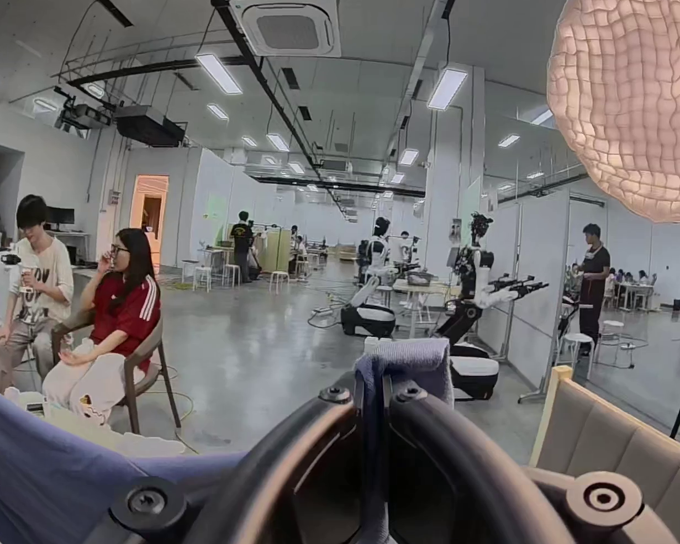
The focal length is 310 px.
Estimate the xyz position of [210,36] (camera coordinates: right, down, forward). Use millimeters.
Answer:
(-2613, -4278, 4479)

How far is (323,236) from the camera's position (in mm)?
7128

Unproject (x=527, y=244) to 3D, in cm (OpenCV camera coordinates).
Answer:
(183.9, -24.2, 271.8)

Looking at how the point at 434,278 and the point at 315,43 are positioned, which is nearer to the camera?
the point at 315,43

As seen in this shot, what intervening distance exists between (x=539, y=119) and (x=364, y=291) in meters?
5.91

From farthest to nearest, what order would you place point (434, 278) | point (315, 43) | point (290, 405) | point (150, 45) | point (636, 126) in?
point (150, 45) > point (434, 278) > point (315, 43) > point (290, 405) > point (636, 126)

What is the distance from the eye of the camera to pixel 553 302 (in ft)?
7.11

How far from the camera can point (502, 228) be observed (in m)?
3.34

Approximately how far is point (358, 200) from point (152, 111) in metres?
5.07

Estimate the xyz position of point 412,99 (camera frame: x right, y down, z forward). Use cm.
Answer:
(150.1, -368.3, 590.9)

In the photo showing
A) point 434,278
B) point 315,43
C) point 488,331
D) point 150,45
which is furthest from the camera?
point 150,45

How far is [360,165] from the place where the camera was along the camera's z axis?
304.47 inches

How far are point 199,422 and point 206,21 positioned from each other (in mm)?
6167

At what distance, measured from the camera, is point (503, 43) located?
4.04 metres

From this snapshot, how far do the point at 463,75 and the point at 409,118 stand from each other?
128.27 inches

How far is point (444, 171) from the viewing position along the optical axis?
5577mm

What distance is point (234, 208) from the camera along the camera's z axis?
22.806ft

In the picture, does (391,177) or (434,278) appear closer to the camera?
(434,278)

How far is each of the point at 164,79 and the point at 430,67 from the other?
6.05 metres

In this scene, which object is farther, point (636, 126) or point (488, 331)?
point (488, 331)

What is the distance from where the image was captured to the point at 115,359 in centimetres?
117.3

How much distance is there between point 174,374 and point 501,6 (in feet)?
20.36

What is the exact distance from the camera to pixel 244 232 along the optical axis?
6525mm
